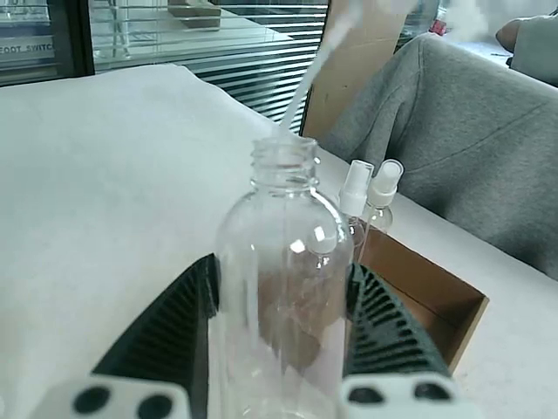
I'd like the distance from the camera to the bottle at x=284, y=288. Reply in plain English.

The depth at the bottle at x=284, y=288 is 12.3 centimeters.

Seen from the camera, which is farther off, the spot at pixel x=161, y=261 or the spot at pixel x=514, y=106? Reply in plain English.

Comparing how far the spot at pixel x=161, y=261 and the spot at pixel x=514, y=106 are from the camera, the farther is the spot at pixel x=514, y=106.

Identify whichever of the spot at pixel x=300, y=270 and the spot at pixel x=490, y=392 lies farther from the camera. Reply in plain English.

Of the two, the spot at pixel x=300, y=270 and the spot at pixel x=490, y=392, the farther is the spot at pixel x=490, y=392.

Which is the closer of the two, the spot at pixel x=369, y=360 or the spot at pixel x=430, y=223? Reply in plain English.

Of the spot at pixel x=369, y=360 and the spot at pixel x=430, y=223, the lower depth value goes to the spot at pixel x=369, y=360.

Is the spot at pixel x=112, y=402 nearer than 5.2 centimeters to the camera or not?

no

